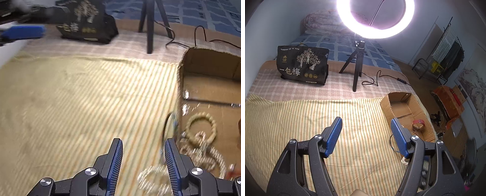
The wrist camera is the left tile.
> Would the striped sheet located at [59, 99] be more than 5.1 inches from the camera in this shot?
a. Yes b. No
a. Yes
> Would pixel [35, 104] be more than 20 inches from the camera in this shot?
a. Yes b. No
b. No
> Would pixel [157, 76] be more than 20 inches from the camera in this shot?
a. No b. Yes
a. No
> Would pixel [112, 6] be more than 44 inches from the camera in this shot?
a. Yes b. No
b. No
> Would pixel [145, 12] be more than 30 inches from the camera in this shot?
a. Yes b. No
b. No
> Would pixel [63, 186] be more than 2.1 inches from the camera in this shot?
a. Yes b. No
a. Yes
